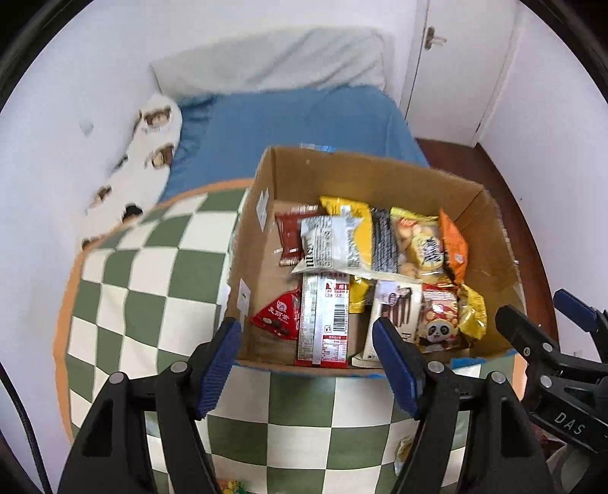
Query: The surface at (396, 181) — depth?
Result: Approximately 28.6 cm
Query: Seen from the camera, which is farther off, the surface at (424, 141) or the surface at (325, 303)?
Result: The surface at (424, 141)
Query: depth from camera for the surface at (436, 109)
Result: Approximately 130.4 cm
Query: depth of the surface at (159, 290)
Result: Approximately 27.4 cm
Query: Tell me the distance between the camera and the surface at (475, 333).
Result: Approximately 20.9 cm
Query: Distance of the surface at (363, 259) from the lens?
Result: Approximately 26.9 cm
